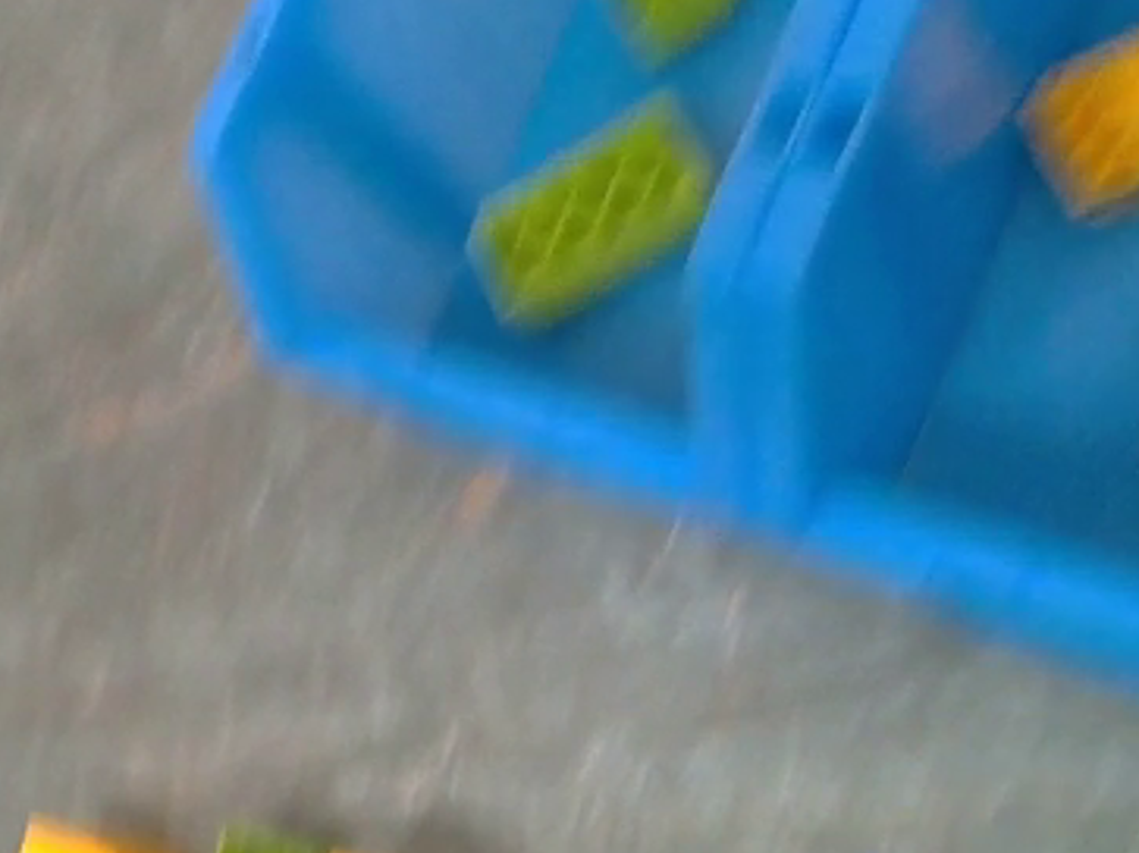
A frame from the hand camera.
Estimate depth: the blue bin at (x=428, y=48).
13.6 inches.

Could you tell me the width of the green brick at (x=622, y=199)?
1.6 inches.

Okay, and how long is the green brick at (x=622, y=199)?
2.7 inches.

